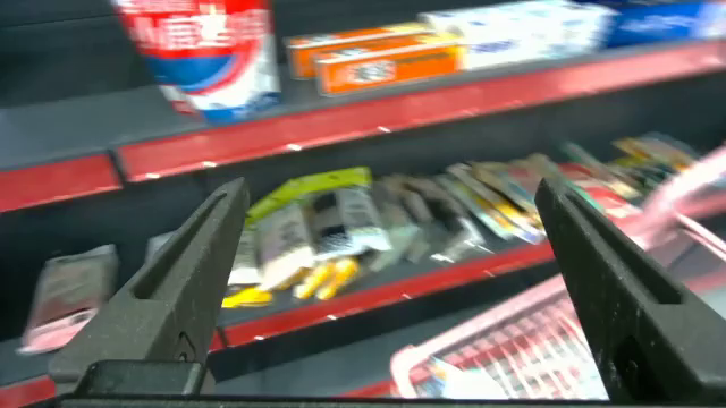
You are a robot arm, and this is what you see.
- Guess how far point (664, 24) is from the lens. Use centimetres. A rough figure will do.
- Roughly 50 centimetres.
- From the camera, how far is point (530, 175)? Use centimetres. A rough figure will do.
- 89 centimetres from the camera.
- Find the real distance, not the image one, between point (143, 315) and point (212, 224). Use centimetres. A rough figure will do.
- approx 3 centimetres
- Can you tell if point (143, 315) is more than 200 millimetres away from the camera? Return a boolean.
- false
